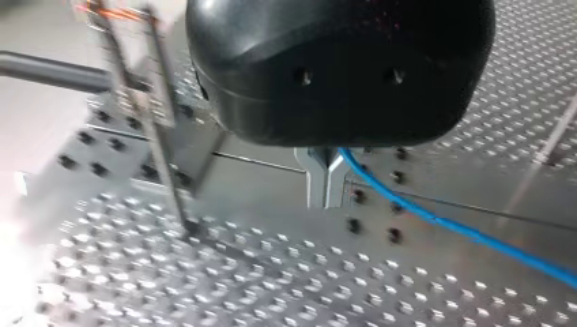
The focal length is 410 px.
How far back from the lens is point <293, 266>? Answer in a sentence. Point <293, 266> is at a depth of 29.0 cm.
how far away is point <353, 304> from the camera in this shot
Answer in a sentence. Relative to the camera, point <353, 304> sits at a depth of 27.2 cm.
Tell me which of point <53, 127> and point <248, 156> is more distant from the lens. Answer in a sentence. When point <53, 127> and point <248, 156> are compared by camera distance, the farther is point <53, 127>.
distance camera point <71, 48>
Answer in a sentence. Point <71, 48> lies at roughly 169.2 cm from the camera.
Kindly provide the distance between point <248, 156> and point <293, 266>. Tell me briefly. Straight-line distance, point <248, 156> to point <293, 266>: 11.5 cm.
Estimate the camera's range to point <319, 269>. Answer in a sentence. Point <319, 269> sits 28.9 cm from the camera.
